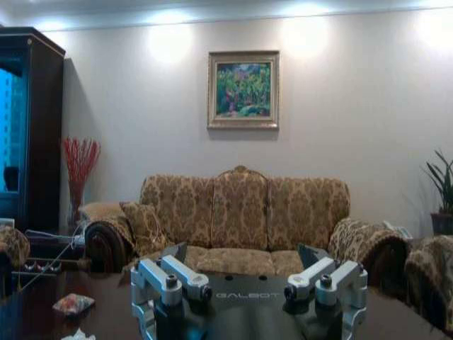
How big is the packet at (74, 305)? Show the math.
Physical size ≈ 7.8 cm
Edges: (67, 295), (80, 314)
Apparent size = √((80 − 67)² + (314 − 295)²) = 23 px
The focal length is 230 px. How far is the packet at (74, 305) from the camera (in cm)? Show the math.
Depth = focal length × physical size ÷ apparent size = 230 × 7.8 ÷ 23 = 78.0 cm
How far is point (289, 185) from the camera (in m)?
2.15
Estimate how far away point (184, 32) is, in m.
2.65
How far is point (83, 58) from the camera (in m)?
2.76
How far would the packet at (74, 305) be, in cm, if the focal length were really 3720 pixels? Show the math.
Depth = focal length × physical size ÷ apparent size = 3720 × 7.8 ÷ 23 = 1261.6 cm
